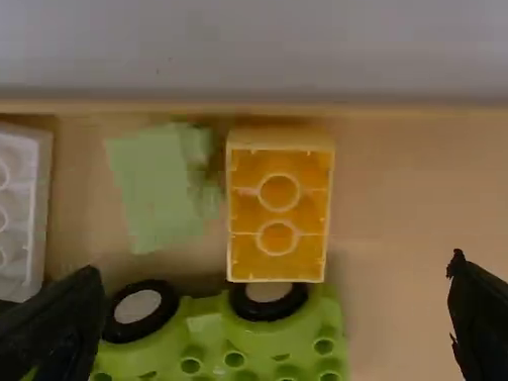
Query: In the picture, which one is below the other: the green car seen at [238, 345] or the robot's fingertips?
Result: In the picture, the green car seen at [238, 345] is below the robot's fingertips.
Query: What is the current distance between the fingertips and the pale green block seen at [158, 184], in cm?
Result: 5.6 cm from the fingertips.
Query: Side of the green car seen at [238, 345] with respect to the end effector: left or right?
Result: For the green car seen at [238, 345], it's left.
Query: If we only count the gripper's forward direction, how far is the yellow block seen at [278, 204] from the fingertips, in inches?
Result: 1.3 in from the fingertips.
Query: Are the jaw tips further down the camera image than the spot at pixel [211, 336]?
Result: No.
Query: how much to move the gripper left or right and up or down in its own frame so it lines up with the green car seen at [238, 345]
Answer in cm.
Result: You'd move 1.4 cm left and 5.2 cm down.
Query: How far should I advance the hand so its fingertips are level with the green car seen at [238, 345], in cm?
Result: Around 2.3 cm forward.
